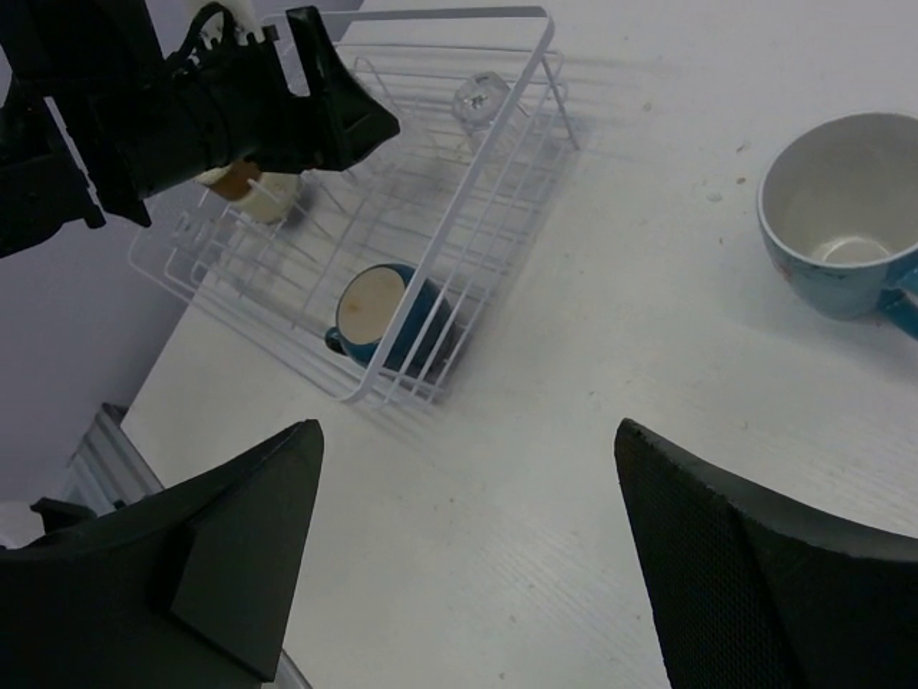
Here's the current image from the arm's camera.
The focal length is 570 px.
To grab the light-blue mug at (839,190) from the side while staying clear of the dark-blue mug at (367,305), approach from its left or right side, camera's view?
Right

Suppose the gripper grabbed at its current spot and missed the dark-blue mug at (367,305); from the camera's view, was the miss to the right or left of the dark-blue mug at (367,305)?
Right

